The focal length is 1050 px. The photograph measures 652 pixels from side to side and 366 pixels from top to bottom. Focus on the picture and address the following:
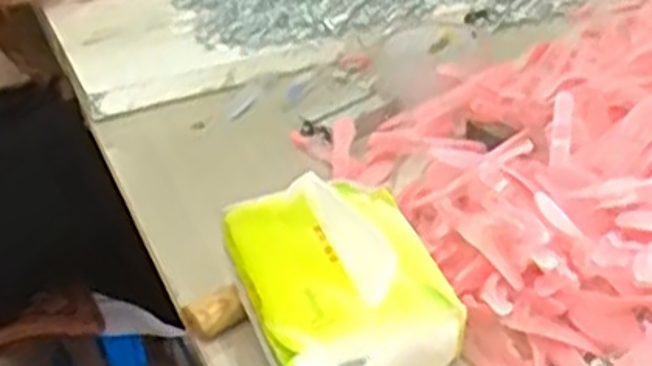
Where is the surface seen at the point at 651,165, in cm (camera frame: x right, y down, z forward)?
(17.8, -1.0, 57.3)

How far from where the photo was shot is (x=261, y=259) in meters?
0.543

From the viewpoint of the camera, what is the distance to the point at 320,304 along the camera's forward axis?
51.2cm

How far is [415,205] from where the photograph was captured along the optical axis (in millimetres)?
637

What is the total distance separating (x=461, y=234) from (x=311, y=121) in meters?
0.251

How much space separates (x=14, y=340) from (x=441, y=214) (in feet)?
2.134

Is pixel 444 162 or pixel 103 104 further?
pixel 103 104

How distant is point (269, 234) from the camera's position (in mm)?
550

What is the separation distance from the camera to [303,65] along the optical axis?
935 mm

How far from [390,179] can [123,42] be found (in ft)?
1.267

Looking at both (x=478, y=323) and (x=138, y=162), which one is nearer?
(x=478, y=323)

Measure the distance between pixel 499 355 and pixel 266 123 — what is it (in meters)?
0.404

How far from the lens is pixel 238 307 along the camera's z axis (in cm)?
58.6

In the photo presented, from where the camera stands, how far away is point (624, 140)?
60.7 centimetres

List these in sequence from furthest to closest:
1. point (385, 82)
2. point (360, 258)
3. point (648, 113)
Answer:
point (385, 82) → point (648, 113) → point (360, 258)

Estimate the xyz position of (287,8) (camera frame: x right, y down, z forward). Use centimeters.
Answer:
(-3.6, -16.7, 101.6)

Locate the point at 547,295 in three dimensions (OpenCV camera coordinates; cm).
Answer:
(11.4, 5.8, 54.1)

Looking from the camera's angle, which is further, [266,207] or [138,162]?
[138,162]

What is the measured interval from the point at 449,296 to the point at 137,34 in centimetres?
59.9

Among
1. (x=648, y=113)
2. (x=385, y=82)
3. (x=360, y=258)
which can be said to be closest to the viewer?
(x=360, y=258)

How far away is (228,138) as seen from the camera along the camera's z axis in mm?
888

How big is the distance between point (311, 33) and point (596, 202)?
1.487ft

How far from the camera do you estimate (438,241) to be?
60.0cm
